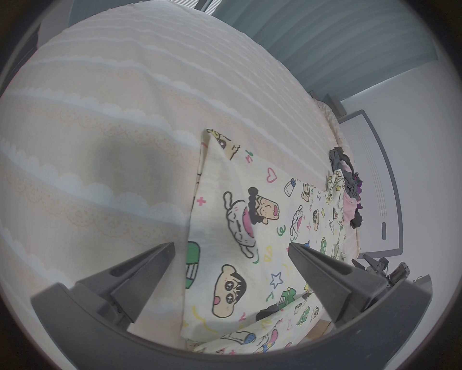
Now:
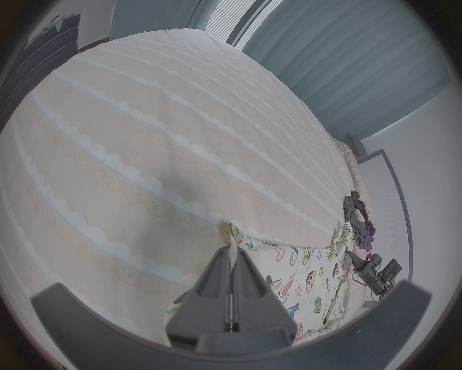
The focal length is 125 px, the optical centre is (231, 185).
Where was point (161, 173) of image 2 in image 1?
[143, 105]
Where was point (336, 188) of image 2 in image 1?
[320, 140]
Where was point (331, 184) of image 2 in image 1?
[316, 136]
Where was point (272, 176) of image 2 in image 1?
[260, 115]
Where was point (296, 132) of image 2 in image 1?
[276, 84]
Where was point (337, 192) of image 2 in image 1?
[322, 144]
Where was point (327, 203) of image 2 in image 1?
[315, 151]
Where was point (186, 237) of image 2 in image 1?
[179, 167]
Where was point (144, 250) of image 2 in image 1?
[128, 187]
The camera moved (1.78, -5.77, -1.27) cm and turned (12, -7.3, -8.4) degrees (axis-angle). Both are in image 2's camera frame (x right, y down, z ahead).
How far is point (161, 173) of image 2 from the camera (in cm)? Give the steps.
Match in image 1: (143, 105)
Lens distortion: too large to triangulate
Depth ≈ 13.9 cm
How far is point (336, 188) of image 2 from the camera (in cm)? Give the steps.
Match in image 1: (320, 140)
Lens distortion: too large to triangulate
Depth ≈ 47.2 cm
